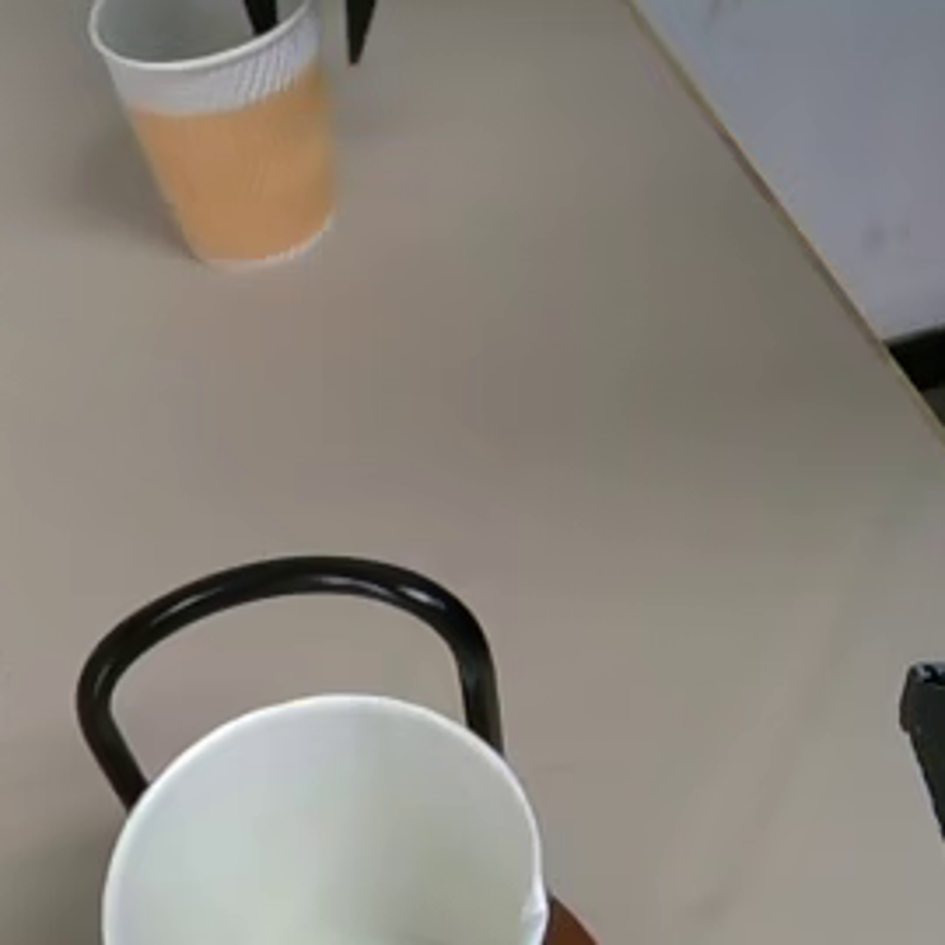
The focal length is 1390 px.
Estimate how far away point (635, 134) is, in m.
0.451
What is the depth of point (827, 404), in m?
0.370
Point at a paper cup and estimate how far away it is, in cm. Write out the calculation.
Location: (229, 113)
Endpoints: (127, 111), (322, 94)
Size in pixels = sqrt((322 - 127)^2 + (111 - 94)^2) = 196 px
Physical size ≈ 5.9 cm
Distance from the camera = focal length * physical size / size in pixels = 1390 * 5.9 / 196 = 41.8 cm
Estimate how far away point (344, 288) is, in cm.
43.1
